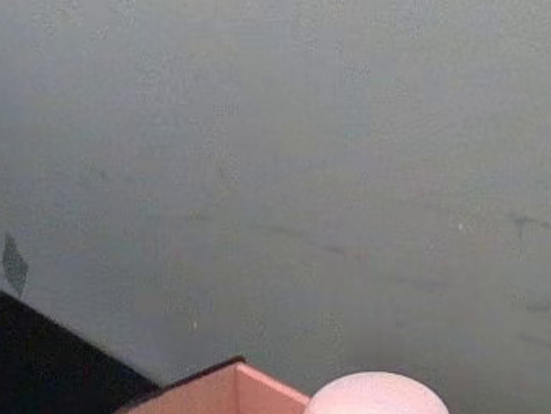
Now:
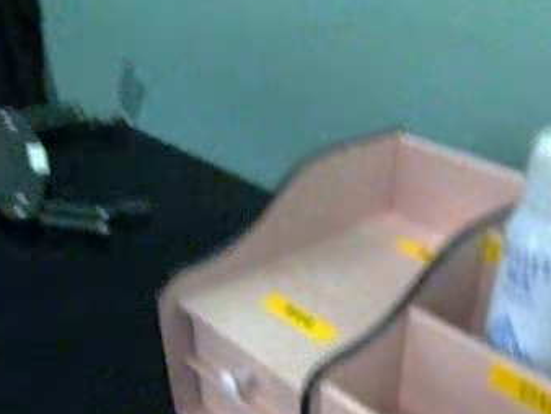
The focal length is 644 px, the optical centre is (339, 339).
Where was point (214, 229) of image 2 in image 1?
out of view
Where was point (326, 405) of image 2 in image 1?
out of view
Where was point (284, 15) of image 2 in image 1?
[145, 203]
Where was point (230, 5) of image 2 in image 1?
[96, 189]
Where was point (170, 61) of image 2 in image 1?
[46, 238]
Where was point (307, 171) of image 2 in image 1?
out of view
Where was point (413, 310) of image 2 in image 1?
out of view
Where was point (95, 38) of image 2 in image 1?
out of view
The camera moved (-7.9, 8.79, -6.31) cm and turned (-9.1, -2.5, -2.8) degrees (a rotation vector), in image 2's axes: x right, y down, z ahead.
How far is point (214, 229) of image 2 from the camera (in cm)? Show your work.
Same point in image 1: out of view, so can't triangulate
Depth by eye ≈ 60.1 cm
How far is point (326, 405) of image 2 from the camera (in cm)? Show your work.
Same point in image 1: out of view, so can't triangulate
Depth by eye ≈ 27.9 cm
